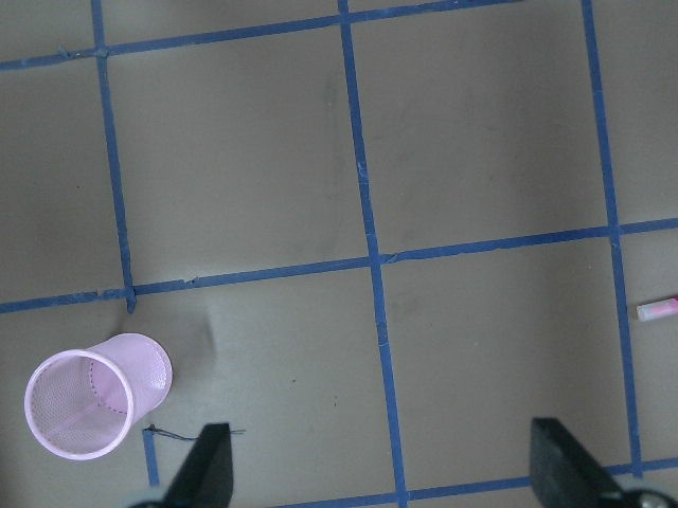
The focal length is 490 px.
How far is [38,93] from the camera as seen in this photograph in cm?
48.8

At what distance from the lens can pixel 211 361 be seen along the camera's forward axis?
495 millimetres

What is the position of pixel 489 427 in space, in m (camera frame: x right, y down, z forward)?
(0.149, 0.173, 0.494)

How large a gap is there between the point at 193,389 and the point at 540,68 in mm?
470

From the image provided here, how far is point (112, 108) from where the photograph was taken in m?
0.488

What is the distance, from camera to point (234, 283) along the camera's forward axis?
19.38 inches

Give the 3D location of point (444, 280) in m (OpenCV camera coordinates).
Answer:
(0.103, 0.027, 0.490)

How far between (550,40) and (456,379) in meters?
0.347

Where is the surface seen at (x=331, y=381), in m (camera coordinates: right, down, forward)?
(-0.010, 0.128, 0.494)

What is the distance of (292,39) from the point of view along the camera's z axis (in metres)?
0.484

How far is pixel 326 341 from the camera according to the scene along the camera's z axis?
0.493 m

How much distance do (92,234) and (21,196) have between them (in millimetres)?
81

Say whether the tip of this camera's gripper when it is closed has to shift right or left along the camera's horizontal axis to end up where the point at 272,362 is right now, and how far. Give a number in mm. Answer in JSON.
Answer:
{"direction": "left", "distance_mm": 80}

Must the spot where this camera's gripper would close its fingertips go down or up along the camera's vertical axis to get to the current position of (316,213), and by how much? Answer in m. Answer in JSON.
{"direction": "up", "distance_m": 0.098}

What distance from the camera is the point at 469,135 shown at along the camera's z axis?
485mm

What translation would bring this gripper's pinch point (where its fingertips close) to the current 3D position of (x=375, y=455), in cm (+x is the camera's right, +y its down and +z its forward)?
(2.3, 14.5, 33.5)

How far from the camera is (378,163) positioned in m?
0.487

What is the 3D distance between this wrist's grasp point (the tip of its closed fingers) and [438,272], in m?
0.343

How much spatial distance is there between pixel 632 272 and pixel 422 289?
209mm

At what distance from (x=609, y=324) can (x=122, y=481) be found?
51.5 cm

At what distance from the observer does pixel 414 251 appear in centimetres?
49.0

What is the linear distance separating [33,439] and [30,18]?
0.424 metres
